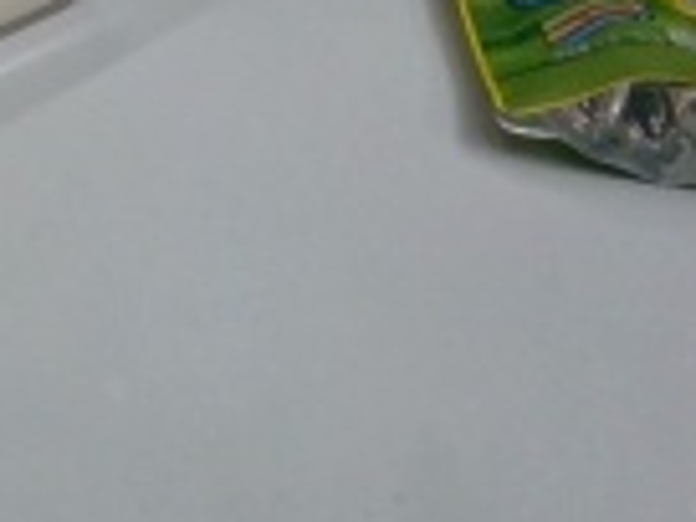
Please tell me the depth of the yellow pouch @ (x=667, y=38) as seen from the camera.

34.7cm

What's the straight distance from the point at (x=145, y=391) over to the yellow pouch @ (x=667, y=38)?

20.3cm

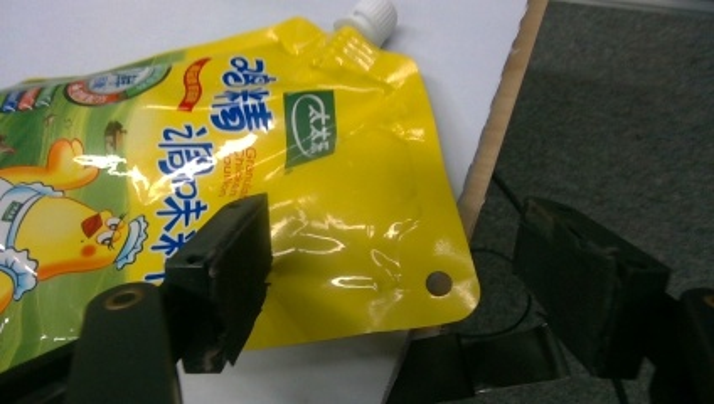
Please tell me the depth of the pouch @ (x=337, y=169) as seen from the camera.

12.4cm

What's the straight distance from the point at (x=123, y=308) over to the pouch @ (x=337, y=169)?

7.6cm

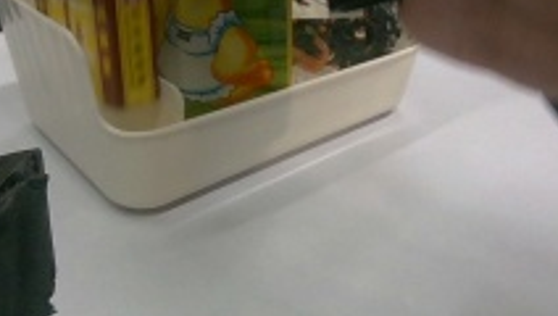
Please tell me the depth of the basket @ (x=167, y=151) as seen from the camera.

25.0cm

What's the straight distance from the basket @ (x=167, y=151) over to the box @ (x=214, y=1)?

7.7cm

